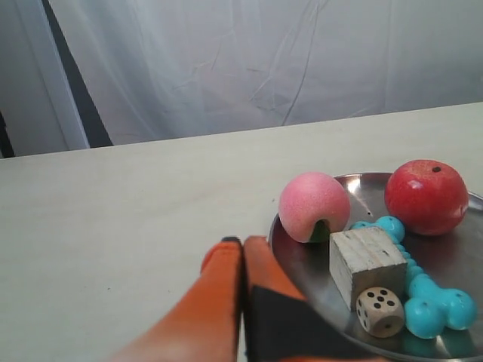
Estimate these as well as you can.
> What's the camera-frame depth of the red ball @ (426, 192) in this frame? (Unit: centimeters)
roughly 37.5 centimeters
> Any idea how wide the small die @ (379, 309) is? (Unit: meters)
roughly 0.037 meters
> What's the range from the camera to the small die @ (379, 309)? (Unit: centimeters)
roughly 29.0 centimeters
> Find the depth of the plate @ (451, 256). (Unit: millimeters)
roughly 376 millimeters
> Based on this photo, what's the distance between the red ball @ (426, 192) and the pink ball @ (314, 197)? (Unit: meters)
roughly 0.111 meters
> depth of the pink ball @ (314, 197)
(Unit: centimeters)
roughly 37.9 centimeters
